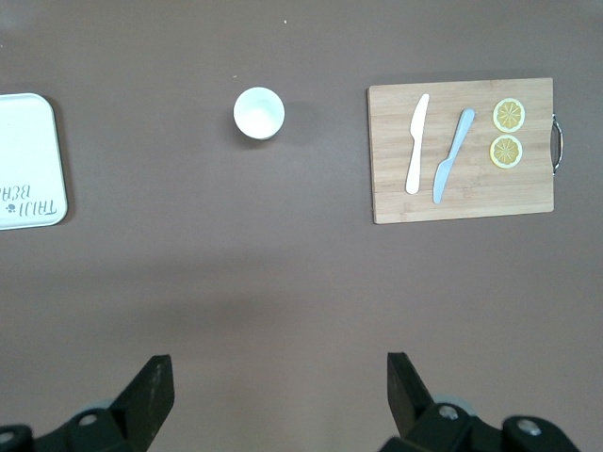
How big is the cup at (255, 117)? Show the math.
True size ≈ 7.7 cm
Endpoints: (247, 135), (270, 90)
Size in pixels = √((270 − 247)² + (135 − 90)²) = 51 px
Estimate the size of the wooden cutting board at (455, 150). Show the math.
True size ≈ 32.6 cm
Endpoints: (370, 155), (549, 146)
Size in pixels = √((549 − 370)² + (155 − 146)²) = 179 px
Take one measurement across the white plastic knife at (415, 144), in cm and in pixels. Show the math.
True size ≈ 16.9 cm
Endpoints: (410, 193), (421, 96)
Size in pixels = √((421 − 410)² + (193 − 96)²) = 98 px
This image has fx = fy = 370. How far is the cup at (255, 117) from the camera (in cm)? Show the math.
Distance from the camera = focal length × true size / size in pixels = 370 × 7.7 / 51 = 55.9 cm
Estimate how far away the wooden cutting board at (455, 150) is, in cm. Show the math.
Distance from the camera = focal length × true size / size in pixels = 370 × 32.6 / 179 = 67.4 cm
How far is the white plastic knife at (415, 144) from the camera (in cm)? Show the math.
Distance from the camera = focal length × true size / size in pixels = 370 × 16.9 / 98 = 63.8 cm
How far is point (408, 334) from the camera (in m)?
0.675
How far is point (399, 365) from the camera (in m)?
0.133
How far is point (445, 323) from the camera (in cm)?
67.6
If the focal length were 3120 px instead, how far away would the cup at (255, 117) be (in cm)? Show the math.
Distance from the camera = focal length × true size / size in pixels = 3120 × 7.7 / 51 = 471.1 cm
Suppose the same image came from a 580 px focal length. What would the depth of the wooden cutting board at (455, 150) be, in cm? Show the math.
Distance from the camera = focal length × true size / size in pixels = 580 × 32.6 / 179 = 105.6 cm
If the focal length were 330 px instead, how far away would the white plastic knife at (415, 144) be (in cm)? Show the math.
Distance from the camera = focal length × true size / size in pixels = 330 × 16.9 / 98 = 56.9 cm
